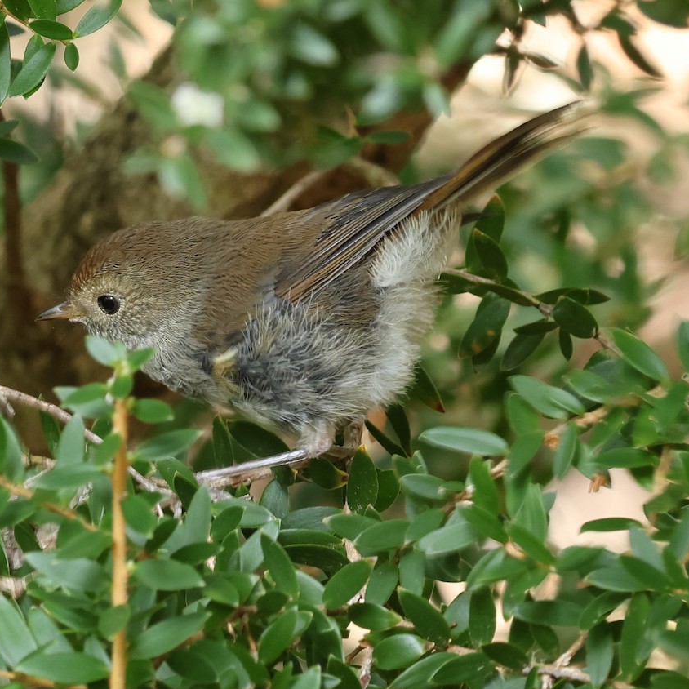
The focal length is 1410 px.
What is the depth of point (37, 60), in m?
0.280
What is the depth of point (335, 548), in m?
0.280
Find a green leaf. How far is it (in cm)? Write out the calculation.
Location: (65, 668)
Edge pixels: (16, 665), (109, 670)
Size in pixels = √((109 - 16)² + (670 - 665)²) = 93 px
Physical size ≈ 1.5 cm
Distance from the camera = focal length · physical size / size in pixels = 1410 · 1.5 / 93 = 22.7 cm
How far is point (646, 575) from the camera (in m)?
0.240
